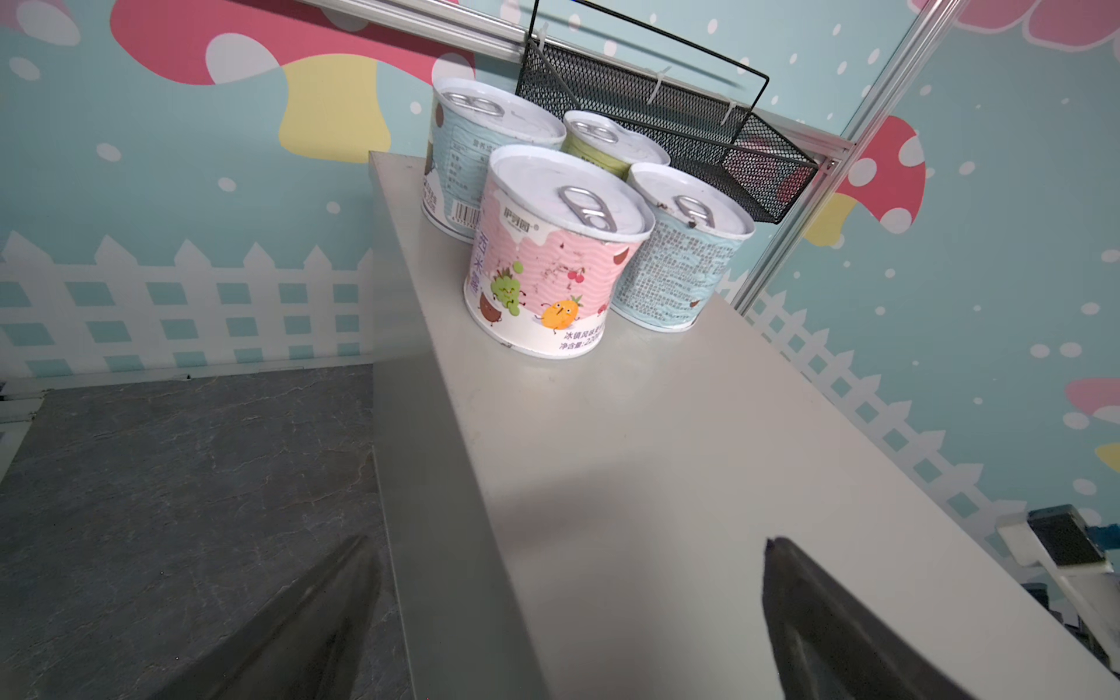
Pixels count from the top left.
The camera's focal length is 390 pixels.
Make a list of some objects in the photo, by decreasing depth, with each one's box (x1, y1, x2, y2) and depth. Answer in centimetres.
green can: [561, 110, 670, 180], 24.4 cm
light blue can: [422, 78, 566, 243], 19.1 cm
light blue can: [611, 163, 755, 332], 18.9 cm
pink can: [464, 145, 654, 358], 14.3 cm

